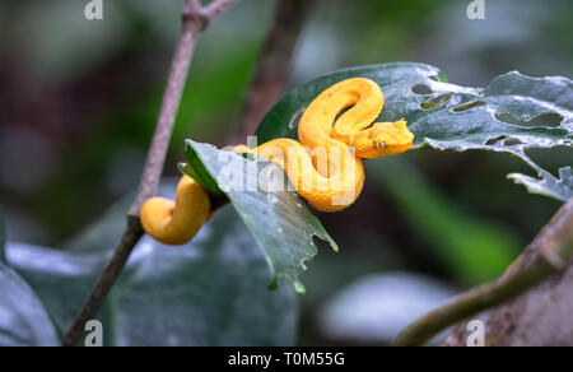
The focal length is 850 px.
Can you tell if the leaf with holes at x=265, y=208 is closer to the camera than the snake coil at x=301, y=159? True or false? True.
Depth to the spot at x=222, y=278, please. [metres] Around 0.577 m.
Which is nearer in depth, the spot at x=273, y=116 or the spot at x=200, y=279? The spot at x=273, y=116.
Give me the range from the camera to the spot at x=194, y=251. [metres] Around 0.589 m.
